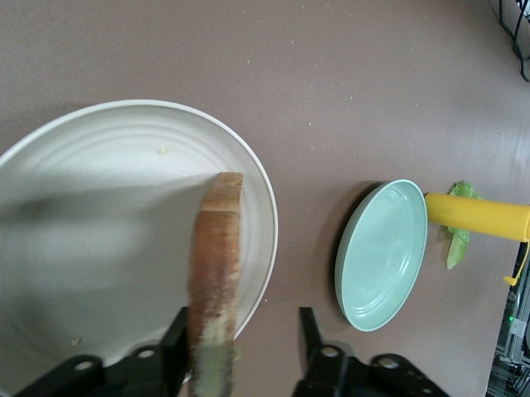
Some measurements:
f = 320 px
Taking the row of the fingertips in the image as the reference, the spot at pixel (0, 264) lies above it.
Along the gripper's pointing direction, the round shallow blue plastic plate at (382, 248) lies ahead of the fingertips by 27.5 cm.
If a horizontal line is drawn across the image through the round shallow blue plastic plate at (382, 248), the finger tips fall below it.
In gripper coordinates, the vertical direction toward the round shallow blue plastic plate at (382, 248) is down.
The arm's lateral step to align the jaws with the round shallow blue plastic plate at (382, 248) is 16.7 cm right.
